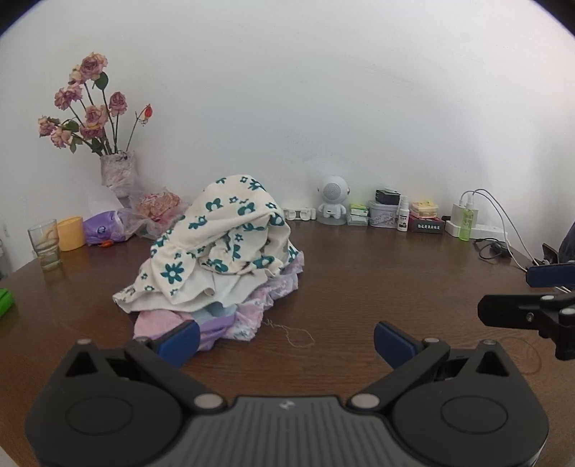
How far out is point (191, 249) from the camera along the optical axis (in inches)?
12.96

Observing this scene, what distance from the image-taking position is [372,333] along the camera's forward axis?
30.1 cm

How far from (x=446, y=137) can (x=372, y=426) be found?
33.59 inches

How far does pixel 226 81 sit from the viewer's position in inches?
25.63

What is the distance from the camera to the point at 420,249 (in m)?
0.555

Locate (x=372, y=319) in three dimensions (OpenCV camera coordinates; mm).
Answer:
(109, 79, 328)

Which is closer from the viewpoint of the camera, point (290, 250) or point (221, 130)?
point (290, 250)

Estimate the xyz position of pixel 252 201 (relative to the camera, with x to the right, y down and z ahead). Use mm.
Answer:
(-46, -73, 337)

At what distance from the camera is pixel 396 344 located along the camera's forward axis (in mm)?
108

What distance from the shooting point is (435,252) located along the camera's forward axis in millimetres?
544

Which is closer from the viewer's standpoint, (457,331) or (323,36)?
(457,331)

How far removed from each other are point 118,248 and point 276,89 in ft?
1.986

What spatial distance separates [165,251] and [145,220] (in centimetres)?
37.0

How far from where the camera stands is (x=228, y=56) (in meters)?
0.617

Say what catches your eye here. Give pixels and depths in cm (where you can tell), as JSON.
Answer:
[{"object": "purple pack", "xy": [104, 232], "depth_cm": 56.8}, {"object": "loose thread", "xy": [293, 331]}, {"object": "brown wooden table", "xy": [377, 280], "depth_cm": 42.5}, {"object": "glass", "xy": [45, 243]}, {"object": "yellow cup", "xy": [72, 234], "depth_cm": 55.3}]

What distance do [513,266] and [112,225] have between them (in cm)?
98.2

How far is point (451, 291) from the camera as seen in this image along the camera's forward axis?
1.252ft

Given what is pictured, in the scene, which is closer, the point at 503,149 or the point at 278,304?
the point at 278,304
